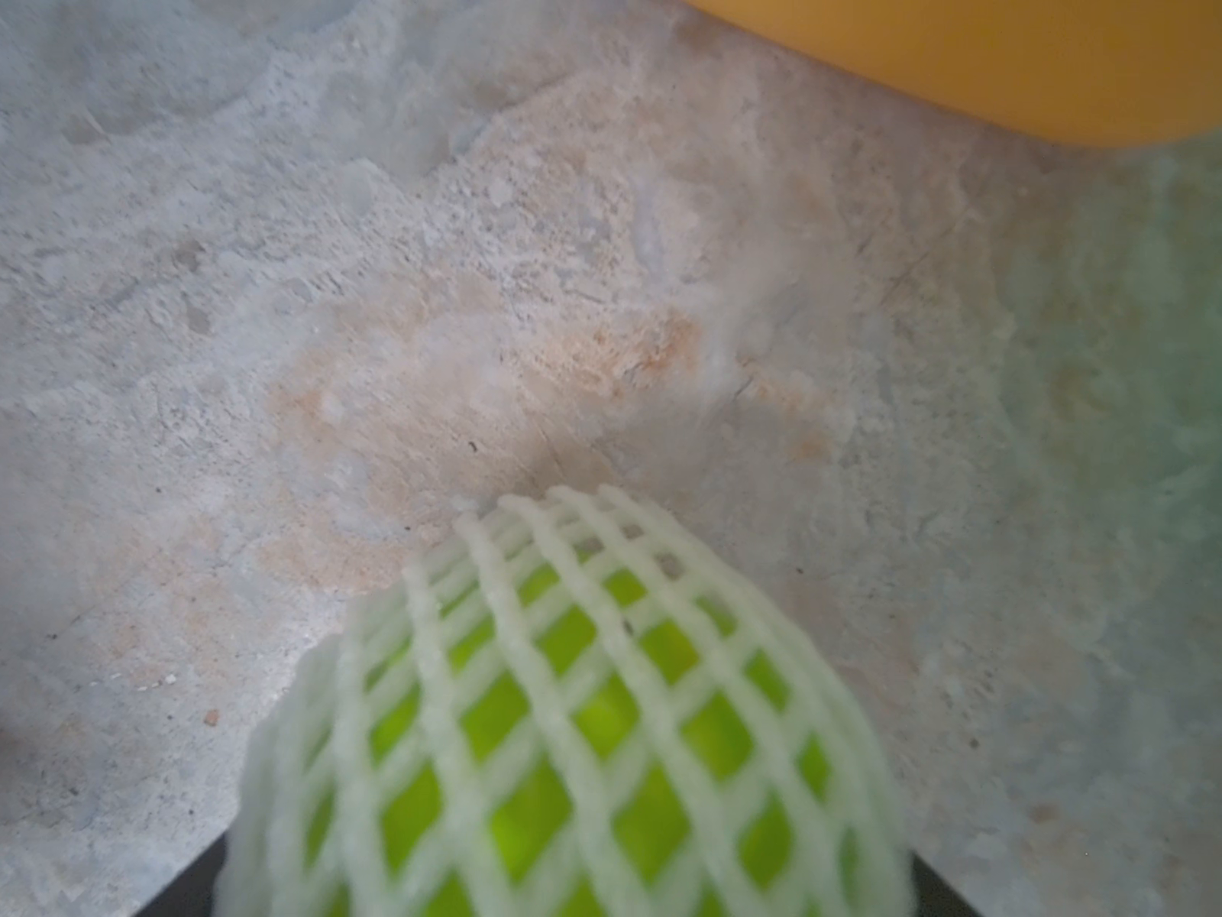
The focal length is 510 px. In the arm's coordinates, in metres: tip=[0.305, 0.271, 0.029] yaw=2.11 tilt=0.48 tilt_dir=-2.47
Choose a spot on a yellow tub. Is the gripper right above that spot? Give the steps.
Yellow tub: pixel (1078, 71)
Going straight down, the gripper lands at: (563, 736)
Error right in the image ≈ 0.078 m
Error up in the image ≈ 0.108 m
Image right, in the arm's axes = (cos(yaw), sin(yaw)) = (cos(2.11), sin(2.11)) = (-0.513, 0.858)
Image up, in the arm's axes = (-sin(yaw), cos(yaw)) = (-0.858, -0.513)
Move = error right · image right + error up · image up = 0.078 · (-0.513, 0.858) + 0.108 · (-0.858, -0.513) = (-0.133, 0.012) m
Goal = tip + move = (0.305, 0.271) + (-0.133, 0.012) = (0.172, 0.283) m
Distance to move = √((-0.133)² + 0.012²) = 0.134 m
Lined up (within 0.02 m)? 0.134 ≥ 0.02, so no
